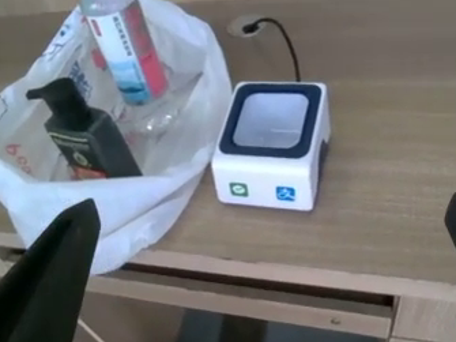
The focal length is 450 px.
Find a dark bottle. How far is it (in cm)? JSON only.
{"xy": [87, 138], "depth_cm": 40.6}
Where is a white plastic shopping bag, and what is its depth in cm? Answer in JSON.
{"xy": [2, 138], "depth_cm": 46.2}
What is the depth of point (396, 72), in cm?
54.7
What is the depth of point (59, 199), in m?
0.403
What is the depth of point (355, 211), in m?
0.421
